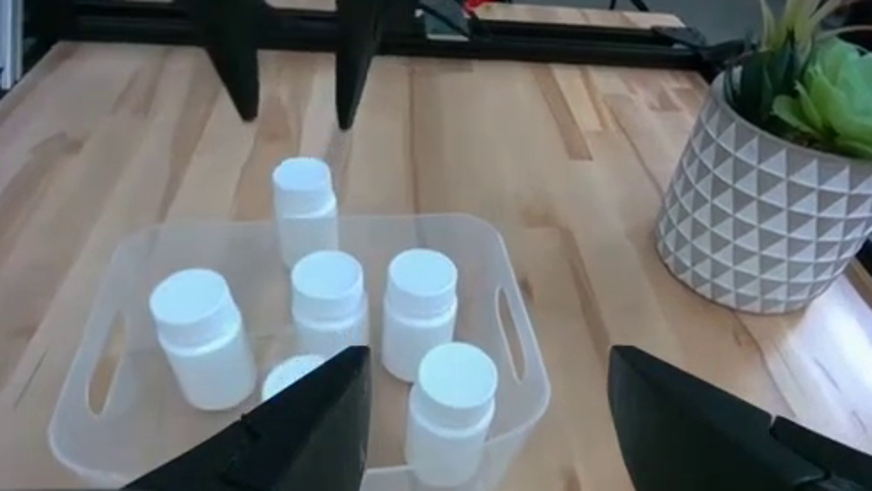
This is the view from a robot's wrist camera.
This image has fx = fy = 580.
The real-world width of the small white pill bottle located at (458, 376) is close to 37 mm.
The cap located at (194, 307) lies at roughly 271 mm from the camera.
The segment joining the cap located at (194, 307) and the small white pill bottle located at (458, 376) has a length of 129 mm.
